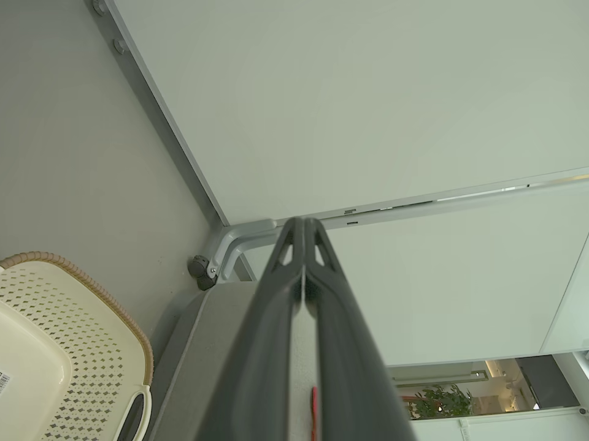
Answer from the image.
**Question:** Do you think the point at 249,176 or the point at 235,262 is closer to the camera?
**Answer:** the point at 249,176

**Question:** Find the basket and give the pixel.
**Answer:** 86,343

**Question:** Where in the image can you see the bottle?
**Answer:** no bottle visible

